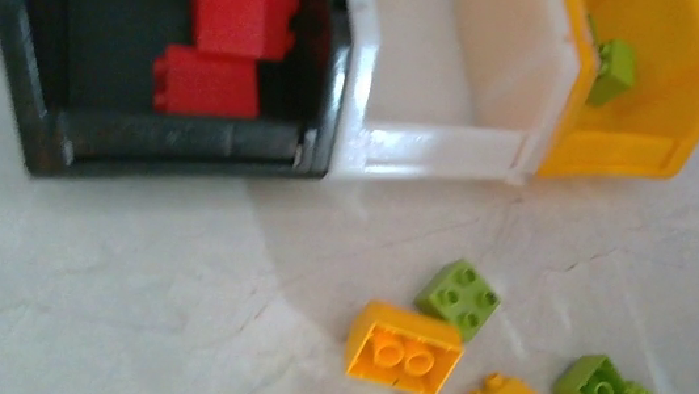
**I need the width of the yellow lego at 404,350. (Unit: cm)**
My estimate is 3.6 cm.

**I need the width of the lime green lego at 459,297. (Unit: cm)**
My estimate is 3.5 cm.

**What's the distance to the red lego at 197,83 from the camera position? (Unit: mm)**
It's 222 mm away.

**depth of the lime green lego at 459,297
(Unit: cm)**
Roughly 26.1 cm.

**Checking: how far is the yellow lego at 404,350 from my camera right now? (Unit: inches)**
About 9.5 in from the camera.

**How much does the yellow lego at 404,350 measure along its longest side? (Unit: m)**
Estimated 0.051 m.

